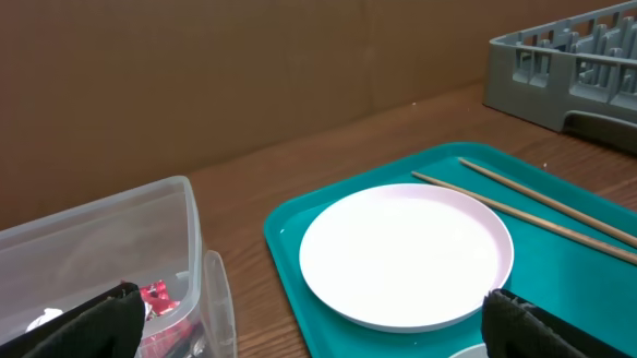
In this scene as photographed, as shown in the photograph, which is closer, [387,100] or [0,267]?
[0,267]

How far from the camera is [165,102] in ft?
1.769

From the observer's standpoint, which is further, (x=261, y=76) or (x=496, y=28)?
(x=496, y=28)

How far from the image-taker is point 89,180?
554 mm

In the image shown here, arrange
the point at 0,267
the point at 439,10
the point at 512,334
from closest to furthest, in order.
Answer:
the point at 512,334 < the point at 0,267 < the point at 439,10

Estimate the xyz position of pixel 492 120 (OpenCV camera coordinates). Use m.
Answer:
(0.272, -0.091, 0.553)

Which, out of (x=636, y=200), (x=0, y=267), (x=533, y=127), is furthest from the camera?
(x=533, y=127)

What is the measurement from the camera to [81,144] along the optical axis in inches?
20.76

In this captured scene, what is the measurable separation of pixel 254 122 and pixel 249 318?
0.366 m

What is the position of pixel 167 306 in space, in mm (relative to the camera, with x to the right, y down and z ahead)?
(-136, 114, 316)

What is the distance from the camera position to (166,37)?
502mm

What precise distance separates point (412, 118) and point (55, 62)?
1.787 feet

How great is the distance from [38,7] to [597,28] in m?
0.813

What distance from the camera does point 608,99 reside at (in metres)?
0.414

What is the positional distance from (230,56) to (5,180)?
1.252 feet

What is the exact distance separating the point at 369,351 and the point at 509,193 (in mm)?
239

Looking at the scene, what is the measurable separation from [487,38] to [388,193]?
0.466 m

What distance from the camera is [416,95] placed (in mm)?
676

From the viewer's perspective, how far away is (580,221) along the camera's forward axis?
328mm

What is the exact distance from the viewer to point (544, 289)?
0.275 meters

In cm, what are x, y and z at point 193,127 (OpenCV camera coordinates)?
(-20.1, -8.4, 56.9)

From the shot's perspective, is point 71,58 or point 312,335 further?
point 71,58

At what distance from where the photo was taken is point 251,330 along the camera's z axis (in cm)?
29.6
